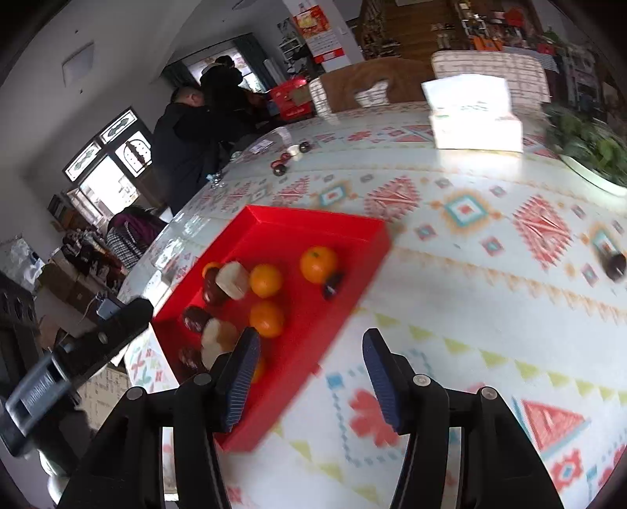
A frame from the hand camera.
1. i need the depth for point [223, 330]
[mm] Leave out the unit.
225
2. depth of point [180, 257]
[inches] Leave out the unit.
17.7
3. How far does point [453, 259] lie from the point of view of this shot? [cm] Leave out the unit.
18.6
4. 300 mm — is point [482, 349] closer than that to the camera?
Yes.
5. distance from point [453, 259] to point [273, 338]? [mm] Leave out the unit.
180
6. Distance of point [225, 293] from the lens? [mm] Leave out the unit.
277
